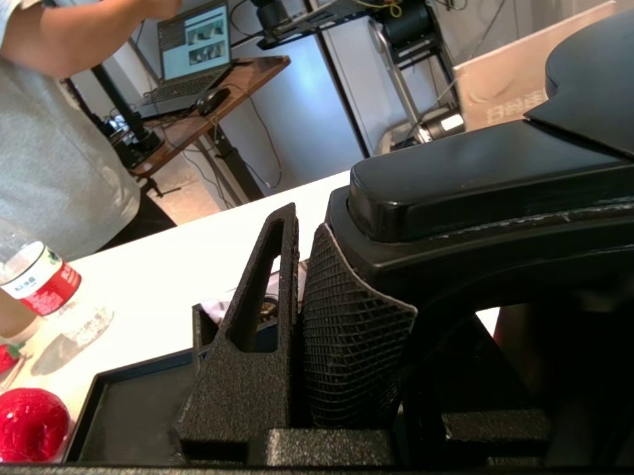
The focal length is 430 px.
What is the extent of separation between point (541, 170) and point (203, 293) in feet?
1.515

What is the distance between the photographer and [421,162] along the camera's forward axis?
0.081 metres

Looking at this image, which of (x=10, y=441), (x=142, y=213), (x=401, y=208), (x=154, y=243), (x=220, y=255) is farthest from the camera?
(x=142, y=213)

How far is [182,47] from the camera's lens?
53.13 inches

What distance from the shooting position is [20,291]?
0.450 m

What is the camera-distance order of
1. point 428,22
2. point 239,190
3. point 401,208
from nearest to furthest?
point 401,208 → point 428,22 → point 239,190

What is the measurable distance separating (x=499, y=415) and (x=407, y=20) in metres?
1.257

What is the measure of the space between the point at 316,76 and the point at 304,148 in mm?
326

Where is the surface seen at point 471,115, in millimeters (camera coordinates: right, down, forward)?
(119, -94, 334)

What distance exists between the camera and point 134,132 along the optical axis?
1.065 metres

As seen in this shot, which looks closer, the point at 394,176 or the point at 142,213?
the point at 394,176

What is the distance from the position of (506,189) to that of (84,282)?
54.1cm

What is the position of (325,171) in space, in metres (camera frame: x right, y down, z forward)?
(0.034, -0.292, 1.927)

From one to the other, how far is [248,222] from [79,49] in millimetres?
405

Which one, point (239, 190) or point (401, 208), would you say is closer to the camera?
point (401, 208)

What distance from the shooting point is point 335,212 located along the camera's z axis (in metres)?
0.082

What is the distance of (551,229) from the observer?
6.6cm

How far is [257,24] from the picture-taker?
1316 millimetres

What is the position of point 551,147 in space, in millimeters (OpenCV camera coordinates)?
(42, -16, 77)

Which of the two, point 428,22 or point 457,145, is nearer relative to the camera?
point 457,145

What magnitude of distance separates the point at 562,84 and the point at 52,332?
64.4 cm

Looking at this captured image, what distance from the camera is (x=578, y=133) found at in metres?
0.078

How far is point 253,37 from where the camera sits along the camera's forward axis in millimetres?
1308
